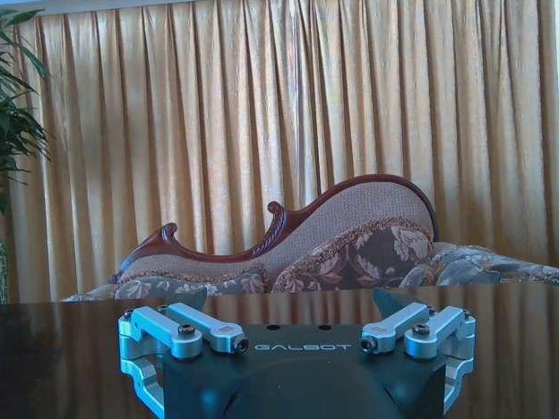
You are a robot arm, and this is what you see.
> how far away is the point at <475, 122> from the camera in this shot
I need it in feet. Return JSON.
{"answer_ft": 7.5}
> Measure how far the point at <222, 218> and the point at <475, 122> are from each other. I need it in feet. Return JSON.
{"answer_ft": 5.8}
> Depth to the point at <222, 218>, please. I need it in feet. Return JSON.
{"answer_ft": 7.7}
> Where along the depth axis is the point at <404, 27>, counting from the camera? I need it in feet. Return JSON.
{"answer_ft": 7.6}
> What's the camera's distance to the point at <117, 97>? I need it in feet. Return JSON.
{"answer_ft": 7.8}
